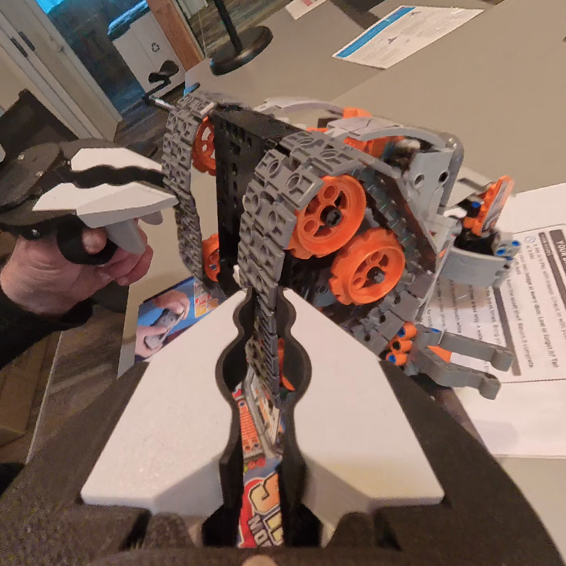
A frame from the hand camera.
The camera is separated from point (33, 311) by 347mm.
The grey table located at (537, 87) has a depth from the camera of 415mm.
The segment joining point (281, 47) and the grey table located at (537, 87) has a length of 1059mm.
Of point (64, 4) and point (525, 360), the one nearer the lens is point (525, 360).
